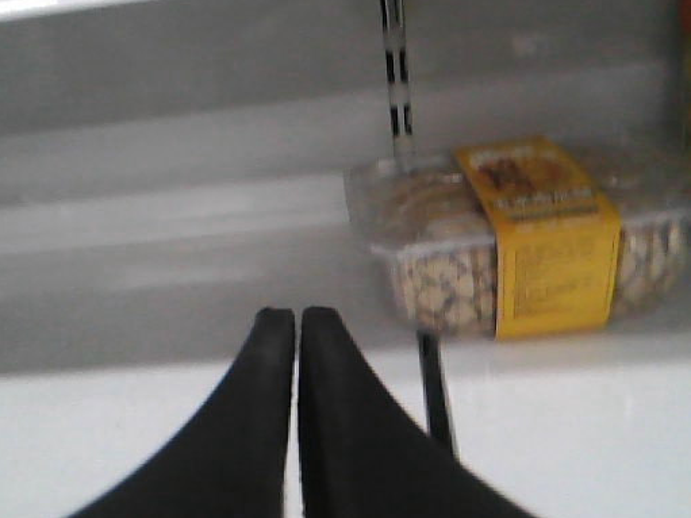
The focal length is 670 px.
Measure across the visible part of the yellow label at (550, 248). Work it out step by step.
True size ≈ 14.9 cm
Edges: (526, 138), (569, 331)
Size in pixels = √((569 - 526)² + (331 - 138)²) = 198 px
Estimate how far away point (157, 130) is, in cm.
63.9
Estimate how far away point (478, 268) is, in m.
0.425
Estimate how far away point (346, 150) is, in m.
0.626
